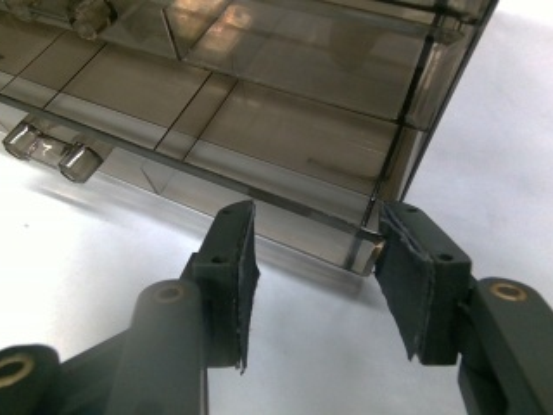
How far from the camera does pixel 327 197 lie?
0.122m

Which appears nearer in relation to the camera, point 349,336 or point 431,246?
point 431,246

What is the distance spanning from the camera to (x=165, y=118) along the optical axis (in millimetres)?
156

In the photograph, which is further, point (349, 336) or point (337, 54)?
point (349, 336)

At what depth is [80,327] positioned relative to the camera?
118 millimetres

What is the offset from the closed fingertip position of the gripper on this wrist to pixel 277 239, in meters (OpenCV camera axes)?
(-0.011, 0.001, 0.000)

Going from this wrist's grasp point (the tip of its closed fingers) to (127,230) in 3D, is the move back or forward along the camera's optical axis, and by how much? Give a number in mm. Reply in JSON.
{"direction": "forward", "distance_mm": 21}

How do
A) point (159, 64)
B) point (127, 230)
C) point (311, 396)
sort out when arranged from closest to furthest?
point (311, 396) → point (127, 230) → point (159, 64)

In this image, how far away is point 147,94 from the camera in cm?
16.5

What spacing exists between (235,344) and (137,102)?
0.128m

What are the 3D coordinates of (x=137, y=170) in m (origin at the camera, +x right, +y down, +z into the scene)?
(-0.049, -0.013, 0.133)

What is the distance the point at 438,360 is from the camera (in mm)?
73

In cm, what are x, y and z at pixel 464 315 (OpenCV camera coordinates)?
(3.5, 2.0, 6.9)

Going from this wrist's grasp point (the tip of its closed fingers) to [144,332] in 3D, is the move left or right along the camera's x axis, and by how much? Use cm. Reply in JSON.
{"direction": "left", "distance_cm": 3.2}

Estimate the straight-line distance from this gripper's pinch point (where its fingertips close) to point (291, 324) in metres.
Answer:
0.028

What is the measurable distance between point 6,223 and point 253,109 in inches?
4.02

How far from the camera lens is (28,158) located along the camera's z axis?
118mm

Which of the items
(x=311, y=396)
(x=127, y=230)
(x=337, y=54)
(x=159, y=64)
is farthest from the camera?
(x=159, y=64)

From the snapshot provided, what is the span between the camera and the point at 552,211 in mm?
128

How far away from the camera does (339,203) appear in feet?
0.393

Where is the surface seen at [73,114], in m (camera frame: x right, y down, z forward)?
(-0.087, -0.040, 0.162)

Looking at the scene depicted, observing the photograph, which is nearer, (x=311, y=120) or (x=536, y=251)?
(x=536, y=251)

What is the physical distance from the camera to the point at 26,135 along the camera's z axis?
0.375 feet

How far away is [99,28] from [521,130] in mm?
151

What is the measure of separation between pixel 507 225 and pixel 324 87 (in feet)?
0.278

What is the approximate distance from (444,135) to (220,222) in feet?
0.339

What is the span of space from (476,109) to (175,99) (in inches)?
4.96
